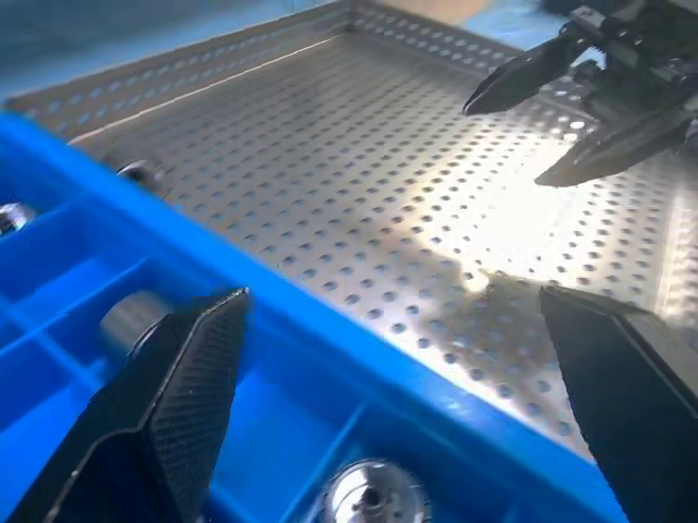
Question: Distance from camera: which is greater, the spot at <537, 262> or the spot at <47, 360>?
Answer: The spot at <537, 262>

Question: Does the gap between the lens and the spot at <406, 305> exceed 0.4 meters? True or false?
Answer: False

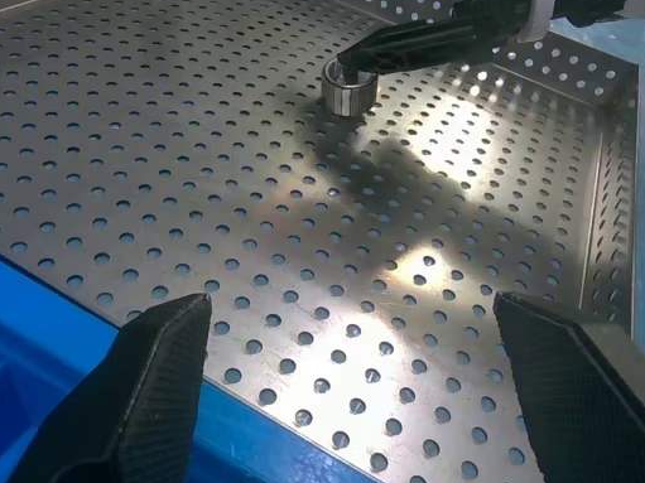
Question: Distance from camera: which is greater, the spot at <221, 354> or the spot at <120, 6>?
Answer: The spot at <120, 6>

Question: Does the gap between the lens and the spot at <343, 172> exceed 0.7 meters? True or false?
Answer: False

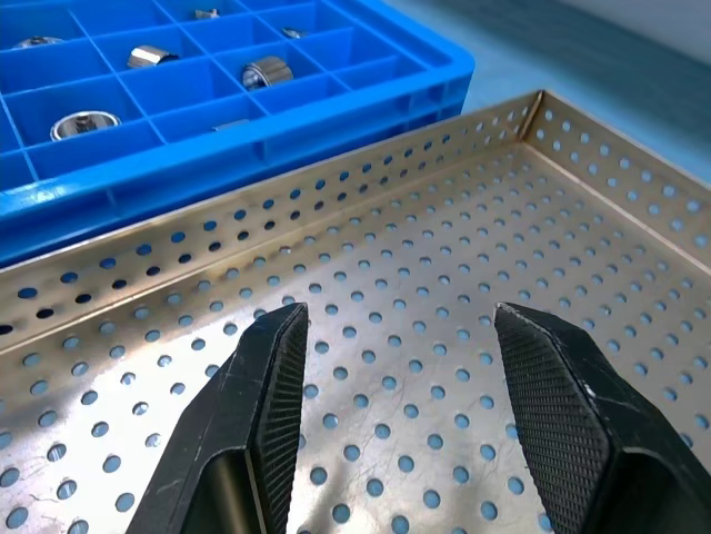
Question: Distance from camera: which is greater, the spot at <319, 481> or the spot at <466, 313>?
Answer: The spot at <466, 313>

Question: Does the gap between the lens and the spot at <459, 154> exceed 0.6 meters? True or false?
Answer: False

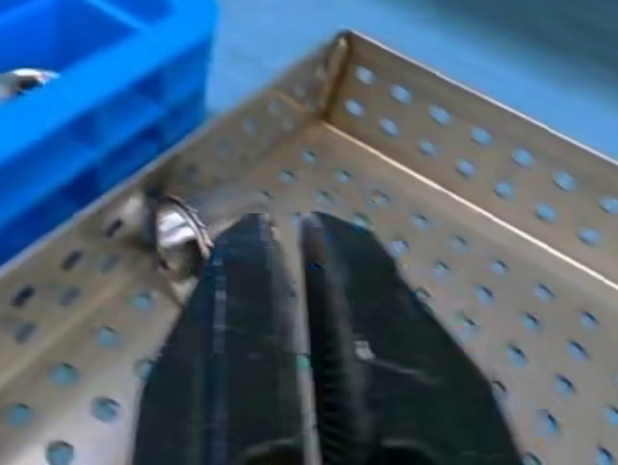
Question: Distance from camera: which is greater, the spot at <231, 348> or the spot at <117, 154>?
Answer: The spot at <117, 154>

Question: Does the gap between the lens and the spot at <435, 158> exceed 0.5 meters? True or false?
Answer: False

